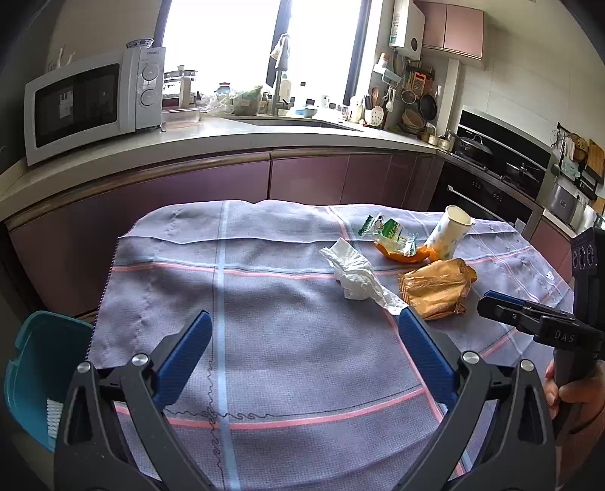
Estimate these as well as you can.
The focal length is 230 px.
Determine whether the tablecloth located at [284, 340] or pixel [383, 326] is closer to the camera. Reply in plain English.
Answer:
Weighing the tablecloth located at [284, 340] against pixel [383, 326] for camera distance, the nearer is the tablecloth located at [284, 340].
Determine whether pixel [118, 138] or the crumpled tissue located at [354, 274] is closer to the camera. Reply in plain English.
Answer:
Weighing pixel [118, 138] against the crumpled tissue located at [354, 274] for camera distance, the nearer is the crumpled tissue located at [354, 274].
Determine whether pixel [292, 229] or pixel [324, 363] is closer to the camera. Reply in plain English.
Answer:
Weighing pixel [292, 229] against pixel [324, 363] for camera distance, the nearer is pixel [324, 363].
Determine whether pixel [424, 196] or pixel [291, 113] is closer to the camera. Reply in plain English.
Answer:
Weighing pixel [424, 196] against pixel [291, 113] for camera distance, the nearer is pixel [291, 113].
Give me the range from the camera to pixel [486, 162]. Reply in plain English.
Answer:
The camera is separated from pixel [486, 162] by 1228 millimeters.
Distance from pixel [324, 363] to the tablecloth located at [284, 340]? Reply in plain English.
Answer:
Between the tablecloth located at [284, 340] and pixel [324, 363], the distance is 38 millimeters.
